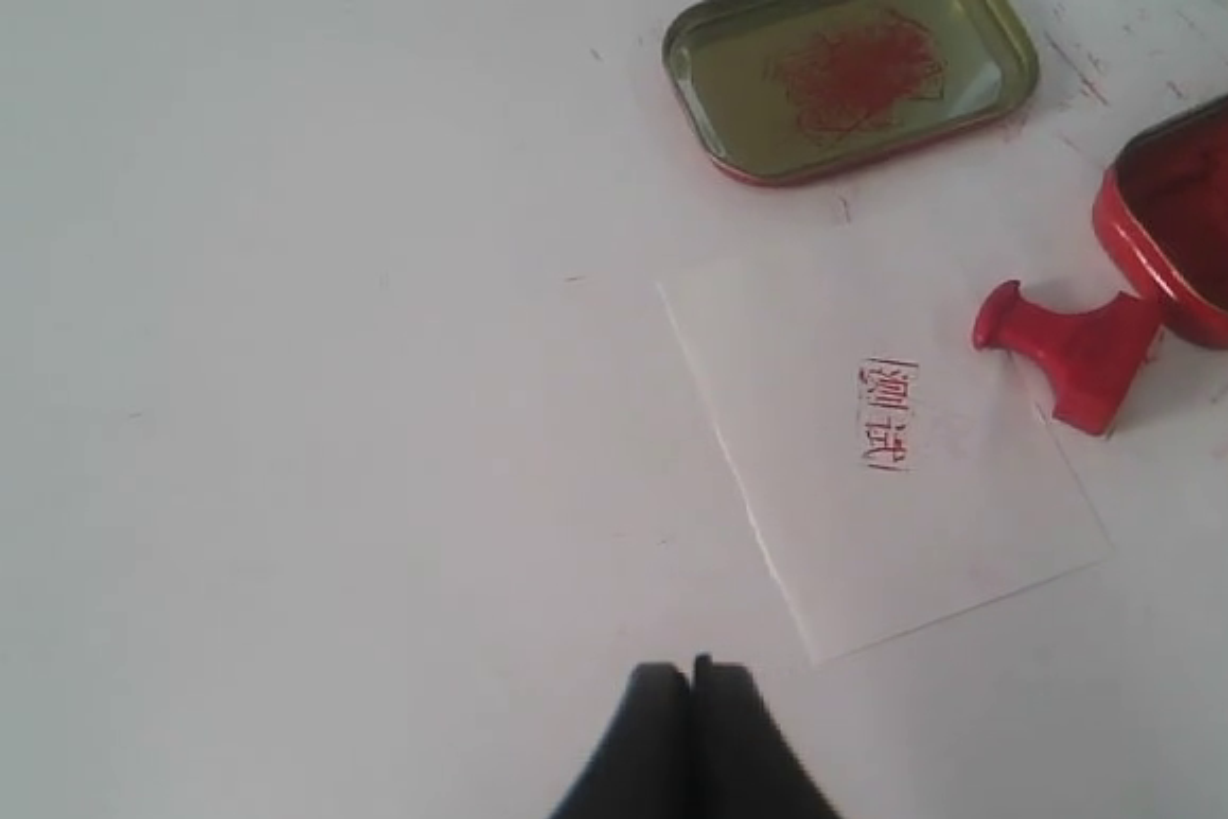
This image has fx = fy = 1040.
which way should the red stamp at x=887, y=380 move sideways to be horizontally centered in the image? one word please.
=> left
With fingers that open to 4 centimeters, is the red stamp too wide for the gripper to close around it? True or false?
=> false
Does the lid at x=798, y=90 need to move down or up in the image so that it reaches the white paper at x=898, y=525?
=> down
Moving the red stamp toward the lid: up or down, as seen in the picture?
=> up
